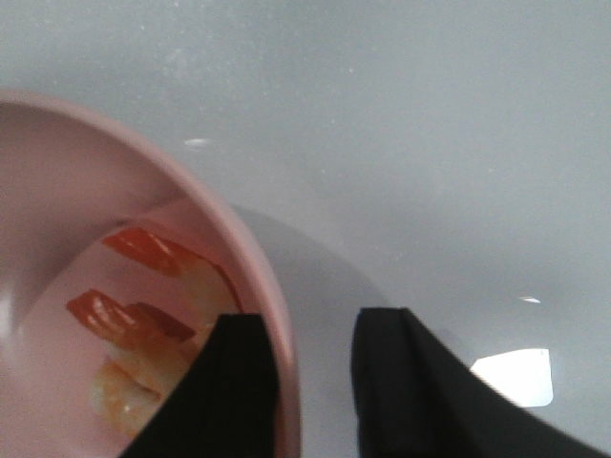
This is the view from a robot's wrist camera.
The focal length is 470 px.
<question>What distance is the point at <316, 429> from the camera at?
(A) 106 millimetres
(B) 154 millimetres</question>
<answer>B</answer>
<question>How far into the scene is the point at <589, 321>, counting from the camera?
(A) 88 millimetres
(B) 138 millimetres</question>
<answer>B</answer>
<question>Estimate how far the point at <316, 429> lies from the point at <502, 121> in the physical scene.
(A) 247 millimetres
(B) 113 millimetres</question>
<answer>B</answer>
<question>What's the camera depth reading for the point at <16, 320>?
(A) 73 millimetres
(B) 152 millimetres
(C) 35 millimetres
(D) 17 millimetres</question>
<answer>B</answer>
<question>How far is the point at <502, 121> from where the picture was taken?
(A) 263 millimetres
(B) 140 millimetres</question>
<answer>B</answer>
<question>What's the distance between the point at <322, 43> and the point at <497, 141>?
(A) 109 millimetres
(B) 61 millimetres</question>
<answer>B</answer>
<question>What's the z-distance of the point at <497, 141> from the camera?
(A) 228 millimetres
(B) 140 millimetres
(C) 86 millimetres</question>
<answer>B</answer>
